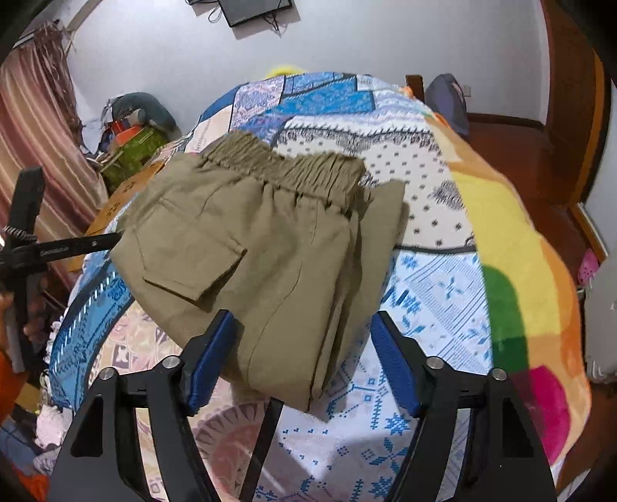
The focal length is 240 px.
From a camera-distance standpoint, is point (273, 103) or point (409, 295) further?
point (273, 103)

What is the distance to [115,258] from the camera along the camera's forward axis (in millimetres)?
147

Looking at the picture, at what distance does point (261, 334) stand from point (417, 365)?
0.08 m

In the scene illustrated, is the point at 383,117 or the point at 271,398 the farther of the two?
the point at 383,117

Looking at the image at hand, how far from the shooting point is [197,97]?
129.3cm

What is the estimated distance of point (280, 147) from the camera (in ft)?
1.00

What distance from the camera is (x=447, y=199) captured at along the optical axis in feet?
0.63

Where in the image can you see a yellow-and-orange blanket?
[513, 232]

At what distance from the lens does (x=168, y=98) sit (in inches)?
49.86

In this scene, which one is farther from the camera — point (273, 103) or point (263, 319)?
point (273, 103)

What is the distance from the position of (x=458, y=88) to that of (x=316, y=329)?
5.410 ft

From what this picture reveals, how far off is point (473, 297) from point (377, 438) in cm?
11.4

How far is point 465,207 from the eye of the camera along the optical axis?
7.14 inches

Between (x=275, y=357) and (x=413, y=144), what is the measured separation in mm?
300

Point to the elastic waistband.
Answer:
[285,170]

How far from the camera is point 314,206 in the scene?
16.6 cm

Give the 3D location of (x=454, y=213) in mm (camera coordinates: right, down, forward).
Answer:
(139, -39, 182)

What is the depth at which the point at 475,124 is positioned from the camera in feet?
3.90

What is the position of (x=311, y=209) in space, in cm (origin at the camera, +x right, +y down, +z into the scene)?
(0.7, -3.2, 16.4)

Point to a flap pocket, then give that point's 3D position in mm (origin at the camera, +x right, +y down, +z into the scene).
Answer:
[193,267], at (-67, 7, 137)
